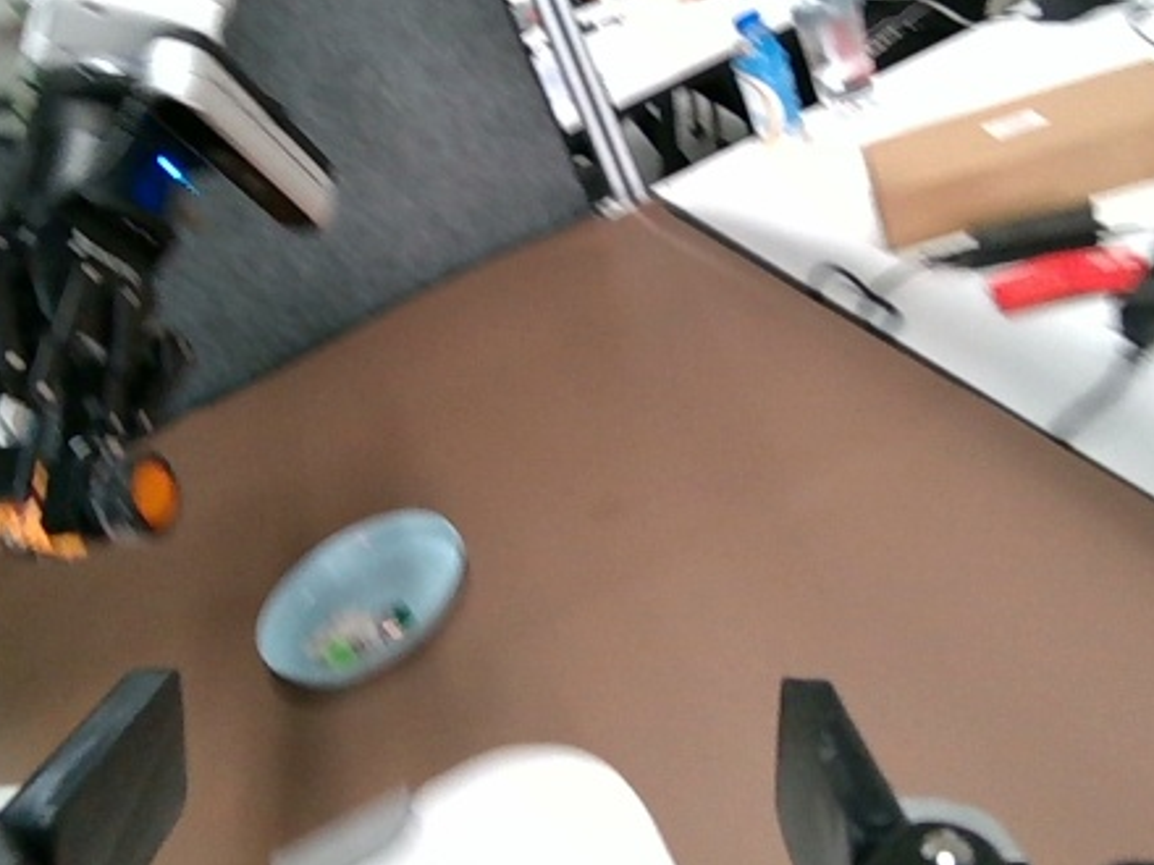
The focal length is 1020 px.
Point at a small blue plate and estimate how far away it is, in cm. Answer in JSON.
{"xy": [360, 601], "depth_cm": 84.4}
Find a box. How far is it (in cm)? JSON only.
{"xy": [1037, 153], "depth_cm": 97.7}
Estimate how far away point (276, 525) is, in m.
1.05
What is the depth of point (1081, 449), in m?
0.69
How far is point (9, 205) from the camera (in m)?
0.44
